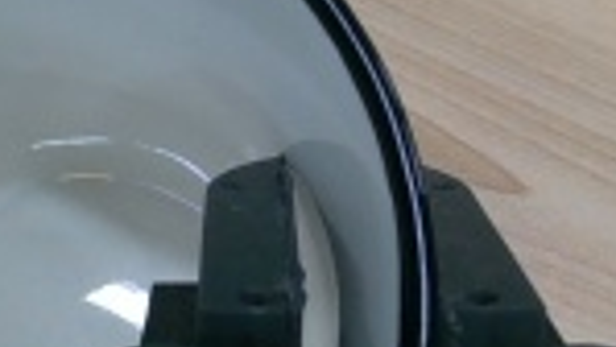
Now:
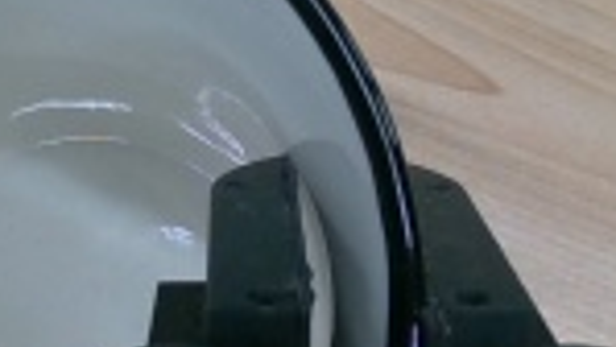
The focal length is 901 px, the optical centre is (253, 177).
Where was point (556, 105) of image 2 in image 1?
[584, 207]
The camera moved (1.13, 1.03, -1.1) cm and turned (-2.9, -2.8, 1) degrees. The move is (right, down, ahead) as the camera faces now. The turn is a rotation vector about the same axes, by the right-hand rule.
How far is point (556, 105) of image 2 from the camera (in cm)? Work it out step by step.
In image 1: (584, 207)
Lens distortion: small
Corrected for the turn = (584, 207) rotated by (2.9, 2.8, -1) degrees = (635, 155)
Disparity in x = 635 - 556 = 79 px
Pixels from centre = 635 - 253 = 382 px
Depth = (focal length · move right - pixels from centre · move ahead) / disparity = (901 · 1.13 - 382 · (-1.1)) / 79 = (1018.13 - (-420.2)) / 79 = 1438.33 / 79 = 18.2 cm
